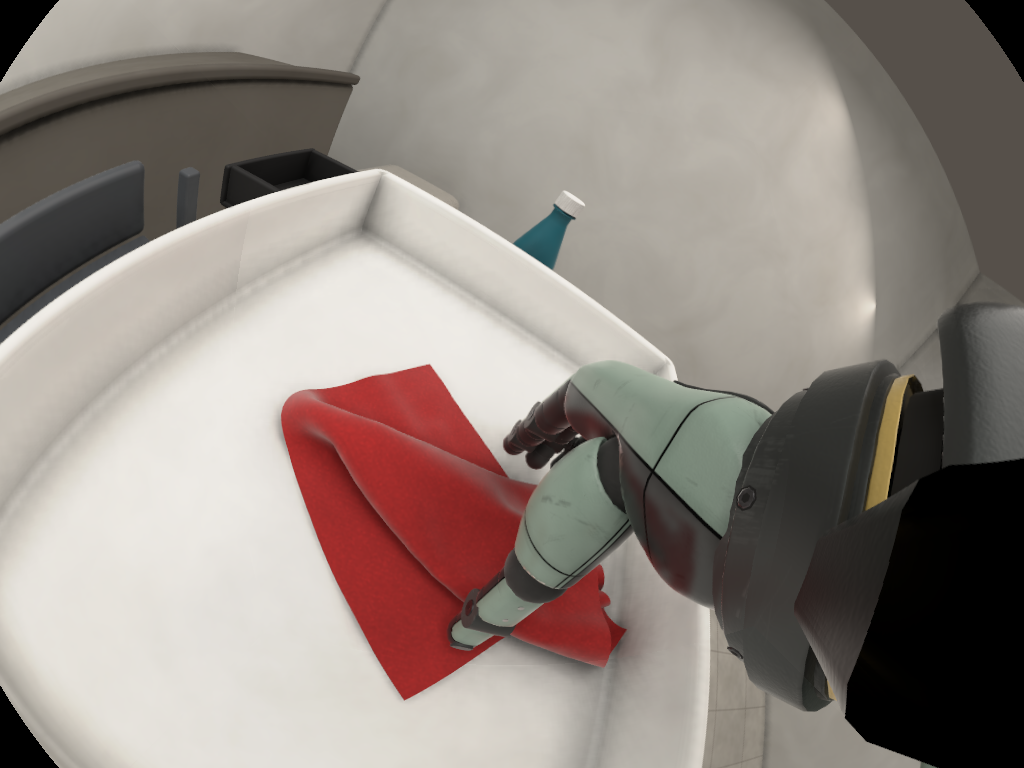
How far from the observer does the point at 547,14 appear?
2.983 feet

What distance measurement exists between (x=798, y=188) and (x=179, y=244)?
1.907m

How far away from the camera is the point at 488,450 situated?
0.235 m

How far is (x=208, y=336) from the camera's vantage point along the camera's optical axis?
0.167m

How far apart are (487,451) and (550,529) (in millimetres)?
147

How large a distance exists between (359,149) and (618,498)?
1.990 metres

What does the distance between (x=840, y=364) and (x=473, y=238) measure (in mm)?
2240

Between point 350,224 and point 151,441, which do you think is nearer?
point 151,441

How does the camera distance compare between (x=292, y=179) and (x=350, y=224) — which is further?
(x=292, y=179)

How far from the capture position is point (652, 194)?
130.8 centimetres

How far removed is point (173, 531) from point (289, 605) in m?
0.065

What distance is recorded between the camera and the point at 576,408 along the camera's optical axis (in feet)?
0.391

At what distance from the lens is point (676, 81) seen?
0.977 meters

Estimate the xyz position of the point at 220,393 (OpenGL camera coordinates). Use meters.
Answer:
(-0.163, -0.005, -0.154)

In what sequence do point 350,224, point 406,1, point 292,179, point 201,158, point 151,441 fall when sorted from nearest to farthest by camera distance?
point 151,441 < point 350,224 < point 292,179 < point 201,158 < point 406,1

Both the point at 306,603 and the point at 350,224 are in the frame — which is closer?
the point at 306,603

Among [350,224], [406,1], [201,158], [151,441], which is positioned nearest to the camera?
[151,441]

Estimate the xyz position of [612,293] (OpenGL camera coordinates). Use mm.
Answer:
(480, 432, -1629)

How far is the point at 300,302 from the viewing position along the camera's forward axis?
226 mm

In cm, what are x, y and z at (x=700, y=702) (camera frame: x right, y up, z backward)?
(9.0, -15.2, -10.5)

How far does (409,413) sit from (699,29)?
1.774 m

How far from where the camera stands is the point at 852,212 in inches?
39.56

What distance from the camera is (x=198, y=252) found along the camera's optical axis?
0.138 m
